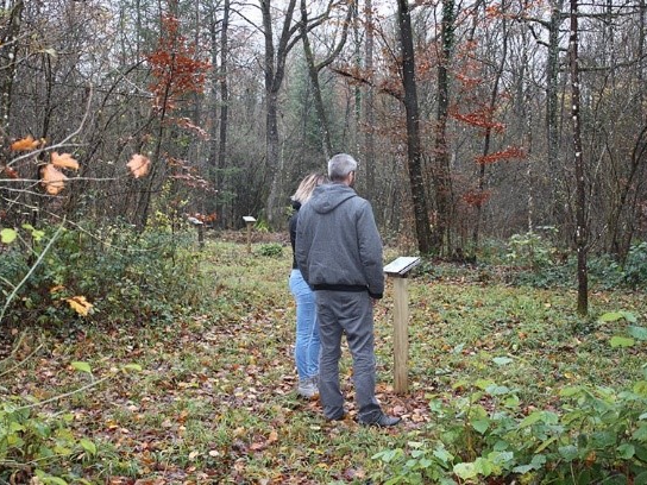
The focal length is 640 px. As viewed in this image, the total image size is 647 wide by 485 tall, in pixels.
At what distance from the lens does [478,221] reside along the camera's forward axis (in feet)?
50.2

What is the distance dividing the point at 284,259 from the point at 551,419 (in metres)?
13.5

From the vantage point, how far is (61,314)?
296 inches

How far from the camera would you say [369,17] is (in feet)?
50.3

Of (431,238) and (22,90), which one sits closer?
(22,90)

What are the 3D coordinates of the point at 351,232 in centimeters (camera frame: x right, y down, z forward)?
(22, -8, 497)

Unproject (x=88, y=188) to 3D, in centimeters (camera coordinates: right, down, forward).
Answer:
(-318, -73, 874)

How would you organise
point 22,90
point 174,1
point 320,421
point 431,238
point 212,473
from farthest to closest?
point 431,238 > point 174,1 > point 22,90 > point 320,421 > point 212,473

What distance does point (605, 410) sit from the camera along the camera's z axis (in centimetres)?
328

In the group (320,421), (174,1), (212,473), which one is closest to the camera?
(212,473)

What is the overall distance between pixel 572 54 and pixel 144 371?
6.27 meters

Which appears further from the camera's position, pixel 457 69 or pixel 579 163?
pixel 457 69

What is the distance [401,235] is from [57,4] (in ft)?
32.3

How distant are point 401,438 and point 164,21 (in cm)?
886

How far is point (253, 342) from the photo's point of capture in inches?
310

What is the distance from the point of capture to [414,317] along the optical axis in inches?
366

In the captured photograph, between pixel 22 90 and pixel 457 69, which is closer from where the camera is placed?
pixel 22 90

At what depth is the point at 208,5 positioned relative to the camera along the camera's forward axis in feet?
77.0

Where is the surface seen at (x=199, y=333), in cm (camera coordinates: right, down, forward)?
(-160, 117, 830)

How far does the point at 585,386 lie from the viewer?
140 inches

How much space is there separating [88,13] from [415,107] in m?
7.70

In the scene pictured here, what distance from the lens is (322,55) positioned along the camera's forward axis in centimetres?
3516

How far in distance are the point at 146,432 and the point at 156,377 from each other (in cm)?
138
